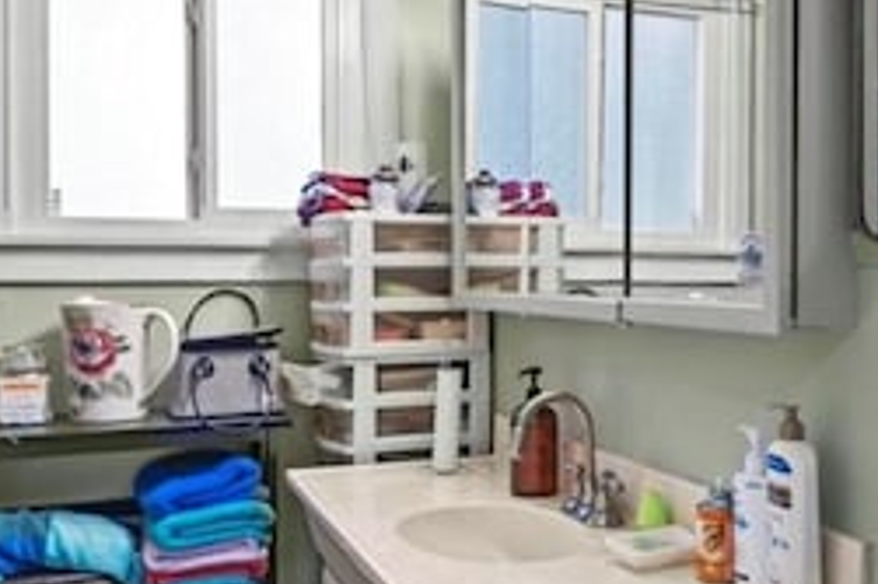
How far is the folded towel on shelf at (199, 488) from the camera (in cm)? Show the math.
Opposite edges: (133, 491), (262, 468)
Physical span: about 28.7 cm
Apparent span = sqrt((262 - 133)^2 + (491 - 468)^2) = 131 px
Focal length: about 1000 px
Distance from the camera = focal length * physical span / apparent span = 1000 * 28.7 / 131 = 219.1 cm
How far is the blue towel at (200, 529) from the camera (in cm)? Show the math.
Opposite edges: (143, 536), (273, 517)
Physical span: about 28.2 cm
Apparent span = sqrt((273 - 143)^2 + (536 - 517)^2) = 131 px
Distance from the camera = focal length * physical span / apparent span = 1000 * 28.2 / 131 = 215.3 cm
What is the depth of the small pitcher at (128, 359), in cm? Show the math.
Opposite edges: (116, 300), (116, 423)
Physical span: about 26.9 cm
Apparent span = 423 - 300 = 123 px
Distance from the camera = focal length * physical span / apparent span = 1000 * 26.9 / 123 = 218.7 cm
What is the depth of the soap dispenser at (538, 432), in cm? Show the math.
Opposite edges: (535, 365), (534, 498)
Physical span: about 26.1 cm
Apparent span = sqrt((535 - 534)^2 + (498 - 365)^2) = 133 px
Distance from the camera = focal length * physical span / apparent span = 1000 * 26.1 / 133 = 196.2 cm
